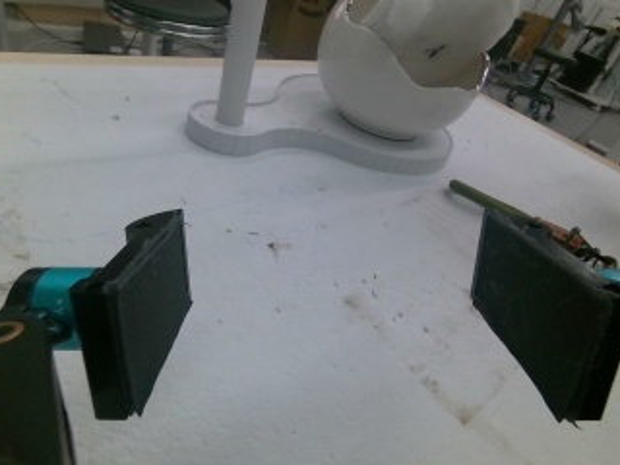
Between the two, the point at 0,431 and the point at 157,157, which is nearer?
the point at 0,431

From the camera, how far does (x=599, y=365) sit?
0.235 ft

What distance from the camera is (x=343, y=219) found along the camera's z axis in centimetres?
26.9

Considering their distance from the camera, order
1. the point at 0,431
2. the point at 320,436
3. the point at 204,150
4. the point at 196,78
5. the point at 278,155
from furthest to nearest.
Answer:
the point at 196,78 → the point at 278,155 → the point at 204,150 → the point at 320,436 → the point at 0,431

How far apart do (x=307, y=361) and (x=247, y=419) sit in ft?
0.12

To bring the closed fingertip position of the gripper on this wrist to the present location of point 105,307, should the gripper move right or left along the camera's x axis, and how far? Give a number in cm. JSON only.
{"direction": "left", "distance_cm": 3.9}

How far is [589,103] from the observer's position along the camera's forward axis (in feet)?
12.10

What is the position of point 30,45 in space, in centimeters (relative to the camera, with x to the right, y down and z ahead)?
(-125.1, -83.5, 181.8)

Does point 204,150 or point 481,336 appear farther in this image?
point 204,150

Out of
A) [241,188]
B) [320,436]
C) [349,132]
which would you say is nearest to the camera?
[320,436]

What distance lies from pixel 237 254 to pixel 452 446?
0.13 meters

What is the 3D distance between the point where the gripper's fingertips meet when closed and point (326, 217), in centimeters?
15.2

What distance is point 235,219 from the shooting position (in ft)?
0.78

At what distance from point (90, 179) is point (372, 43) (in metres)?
0.21

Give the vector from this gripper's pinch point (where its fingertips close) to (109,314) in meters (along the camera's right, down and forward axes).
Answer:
(-0.039, 0.006, -0.045)

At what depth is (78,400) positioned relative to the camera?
0.14 m

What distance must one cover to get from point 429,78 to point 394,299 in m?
0.19

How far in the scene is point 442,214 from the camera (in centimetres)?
31.1

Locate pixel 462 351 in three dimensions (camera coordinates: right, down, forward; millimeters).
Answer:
(74, 58, 207)

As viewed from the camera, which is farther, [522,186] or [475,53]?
[522,186]

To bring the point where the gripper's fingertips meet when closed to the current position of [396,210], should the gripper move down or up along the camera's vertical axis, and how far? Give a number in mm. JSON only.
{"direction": "up", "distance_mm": 23}

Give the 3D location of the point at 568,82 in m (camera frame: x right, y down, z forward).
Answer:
(2.246, -1.307, 3.716)

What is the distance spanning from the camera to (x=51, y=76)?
1.015 feet

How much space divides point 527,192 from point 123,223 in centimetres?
34.4

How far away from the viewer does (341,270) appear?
0.23 m

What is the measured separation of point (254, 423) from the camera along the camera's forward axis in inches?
5.93

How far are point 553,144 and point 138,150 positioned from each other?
19.46 inches
